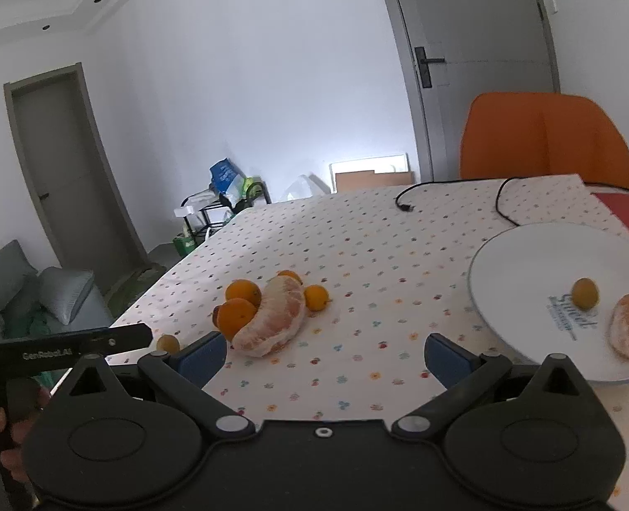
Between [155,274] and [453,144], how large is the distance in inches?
92.76

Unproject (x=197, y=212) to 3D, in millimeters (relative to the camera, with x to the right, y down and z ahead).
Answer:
(-859, -316, 2162)

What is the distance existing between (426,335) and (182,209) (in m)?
2.062

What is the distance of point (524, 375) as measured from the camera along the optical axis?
0.225ft

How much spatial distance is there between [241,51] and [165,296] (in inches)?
70.73

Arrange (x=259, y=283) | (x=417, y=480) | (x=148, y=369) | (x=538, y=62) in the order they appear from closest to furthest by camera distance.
(x=417, y=480), (x=148, y=369), (x=259, y=283), (x=538, y=62)

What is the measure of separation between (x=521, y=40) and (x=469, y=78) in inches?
15.86

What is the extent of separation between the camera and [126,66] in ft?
5.992

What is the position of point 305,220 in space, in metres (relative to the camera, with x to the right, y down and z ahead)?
(-0.015, -0.059, 0.521)

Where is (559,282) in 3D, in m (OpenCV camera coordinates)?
(0.229, 0.024, 0.223)

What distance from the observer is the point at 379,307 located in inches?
11.01

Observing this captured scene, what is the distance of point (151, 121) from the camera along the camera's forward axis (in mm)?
2027

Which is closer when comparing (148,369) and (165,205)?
(148,369)

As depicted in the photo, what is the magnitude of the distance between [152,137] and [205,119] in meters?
0.574

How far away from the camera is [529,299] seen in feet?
0.722

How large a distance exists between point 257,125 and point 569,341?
1.971m

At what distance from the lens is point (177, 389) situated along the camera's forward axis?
0.219ft

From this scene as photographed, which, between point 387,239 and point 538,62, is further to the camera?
point 538,62

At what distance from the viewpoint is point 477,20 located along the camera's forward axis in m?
1.082

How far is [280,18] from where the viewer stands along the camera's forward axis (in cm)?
141.4

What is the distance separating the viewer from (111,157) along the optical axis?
85.97 inches

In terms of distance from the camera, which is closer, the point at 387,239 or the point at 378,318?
the point at 378,318

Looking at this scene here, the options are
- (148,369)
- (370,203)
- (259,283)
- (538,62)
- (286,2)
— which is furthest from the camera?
(286,2)
